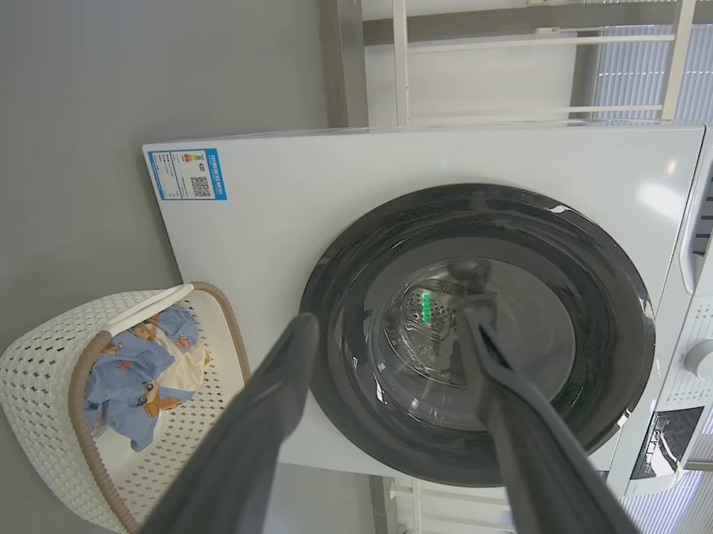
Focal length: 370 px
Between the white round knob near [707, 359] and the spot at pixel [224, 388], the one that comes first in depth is the white round knob near [707, 359].
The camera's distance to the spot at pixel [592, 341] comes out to 43.2 centimeters.
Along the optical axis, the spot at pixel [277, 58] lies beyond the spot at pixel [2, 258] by 42.4 centimeters.
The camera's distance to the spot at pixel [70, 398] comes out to 32.3 centimeters.
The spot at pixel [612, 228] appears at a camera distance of 38.3 centimeters.
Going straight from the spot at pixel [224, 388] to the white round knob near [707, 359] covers 64.4 centimeters.
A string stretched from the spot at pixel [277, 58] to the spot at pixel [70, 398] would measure 73.7 centimeters.
